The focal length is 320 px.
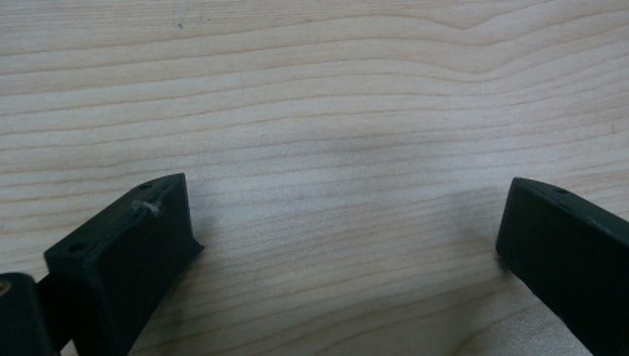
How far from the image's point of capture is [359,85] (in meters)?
0.12

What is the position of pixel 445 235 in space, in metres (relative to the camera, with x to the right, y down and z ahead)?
(0.041, 0.018, 0.100)

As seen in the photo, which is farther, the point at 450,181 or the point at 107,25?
the point at 107,25

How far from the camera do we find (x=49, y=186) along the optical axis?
4.18 inches

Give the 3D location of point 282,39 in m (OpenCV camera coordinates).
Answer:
(-0.013, -0.058, 0.133)

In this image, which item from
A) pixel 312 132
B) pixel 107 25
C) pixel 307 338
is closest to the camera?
pixel 307 338

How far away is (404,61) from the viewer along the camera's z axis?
0.422ft

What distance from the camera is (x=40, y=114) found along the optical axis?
0.12 meters

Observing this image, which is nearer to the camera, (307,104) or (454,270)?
(454,270)

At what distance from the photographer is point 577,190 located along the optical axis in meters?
0.11

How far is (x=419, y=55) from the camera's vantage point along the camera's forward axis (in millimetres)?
130

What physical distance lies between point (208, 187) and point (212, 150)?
0.046 feet

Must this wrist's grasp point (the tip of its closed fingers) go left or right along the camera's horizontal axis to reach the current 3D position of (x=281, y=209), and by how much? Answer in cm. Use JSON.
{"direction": "left", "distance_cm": 2.0}

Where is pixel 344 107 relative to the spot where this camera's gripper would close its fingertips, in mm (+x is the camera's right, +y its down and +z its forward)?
(2, -34, 6)

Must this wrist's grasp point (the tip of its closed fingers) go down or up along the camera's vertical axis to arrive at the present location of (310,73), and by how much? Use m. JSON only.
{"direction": "up", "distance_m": 0.049}

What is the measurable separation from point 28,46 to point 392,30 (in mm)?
150

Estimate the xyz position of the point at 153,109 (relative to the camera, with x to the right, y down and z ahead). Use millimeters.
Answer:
(-60, -26, 119)

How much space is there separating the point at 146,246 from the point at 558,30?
6.86 inches

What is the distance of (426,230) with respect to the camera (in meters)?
0.10

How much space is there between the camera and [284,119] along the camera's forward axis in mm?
117

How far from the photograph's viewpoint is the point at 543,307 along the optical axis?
0.09 m

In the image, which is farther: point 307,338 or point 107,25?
point 107,25

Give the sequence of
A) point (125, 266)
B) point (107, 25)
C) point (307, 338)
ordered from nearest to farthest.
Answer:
1. point (125, 266)
2. point (307, 338)
3. point (107, 25)

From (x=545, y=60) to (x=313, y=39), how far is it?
0.310 feet

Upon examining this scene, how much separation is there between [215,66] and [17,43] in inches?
3.30

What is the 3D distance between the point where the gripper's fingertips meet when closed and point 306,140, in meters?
0.02

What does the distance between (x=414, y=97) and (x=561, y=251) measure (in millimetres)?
74
